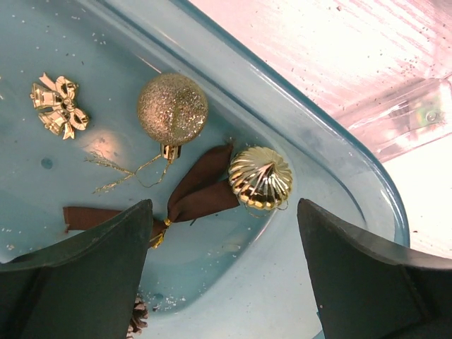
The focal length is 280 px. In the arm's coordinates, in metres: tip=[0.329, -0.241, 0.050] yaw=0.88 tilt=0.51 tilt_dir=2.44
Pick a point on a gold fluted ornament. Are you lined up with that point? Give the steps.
Gold fluted ornament: at (259, 172)
Where the gripper would land: (225, 180)
Error right in the picture ≈ 0.020 m
Error up in the picture ≈ 0.012 m
Picture right, in the arm's axes = (cos(yaw), sin(yaw)) = (cos(0.88), sin(0.88)) = (0.637, 0.771)
Picture up, in the arm's axes = (-sin(yaw), cos(yaw)) = (-0.771, 0.637)
Move = error right × picture right + error up × picture up = 0.020 × (0.637, 0.771) + 0.012 × (-0.771, 0.637) = (0.003, 0.023) m
Target = tip + move = (0.329, -0.241) + (0.003, 0.023) = (0.332, -0.218) m
Length of the move = √(0.003² + 0.023²) = 0.023 m
Lined up (within 0.02 m)? 0.023 ≥ 0.02, so no
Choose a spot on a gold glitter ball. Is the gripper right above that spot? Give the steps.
Gold glitter ball: at (173, 109)
Where the gripper would land: (225, 180)
Error right in the picture ≈ -0.025 m
Error up in the picture ≈ 0.049 m
Picture right, in the arm's axes = (cos(yaw), sin(yaw)) = (cos(0.88), sin(0.88)) = (0.637, 0.771)
Picture up, in the arm's axes = (-sin(yaw), cos(yaw)) = (-0.771, 0.637)
Move = error right × picture right + error up × picture up = -0.025 × (0.637, 0.771) + 0.049 × (-0.771, 0.637) = (-0.054, 0.012) m
Target = tip + move = (0.329, -0.241) + (-0.054, 0.012) = (0.275, -0.229) m
Length of the move = √((-0.054)² + 0.012²) = 0.055 m
Lined up (within 0.02 m)? 0.055 ≥ 0.02, so no
